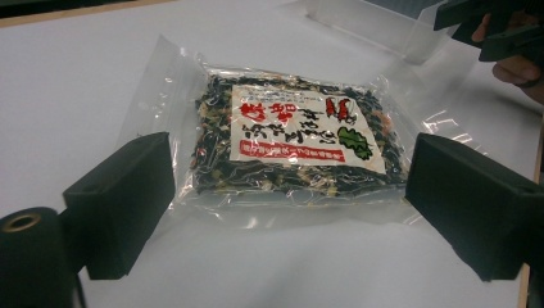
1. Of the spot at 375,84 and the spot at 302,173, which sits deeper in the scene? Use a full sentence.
Of the spot at 375,84 and the spot at 302,173, the more distant from the viewpoint is the spot at 375,84.
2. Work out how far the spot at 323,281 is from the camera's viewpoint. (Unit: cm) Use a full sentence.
From where the picture was taken, the spot at 323,281 is about 15.7 cm away.
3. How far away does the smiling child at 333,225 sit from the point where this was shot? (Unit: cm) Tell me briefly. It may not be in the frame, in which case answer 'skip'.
skip
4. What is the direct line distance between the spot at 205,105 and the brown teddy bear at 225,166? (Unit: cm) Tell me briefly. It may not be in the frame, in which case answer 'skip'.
skip
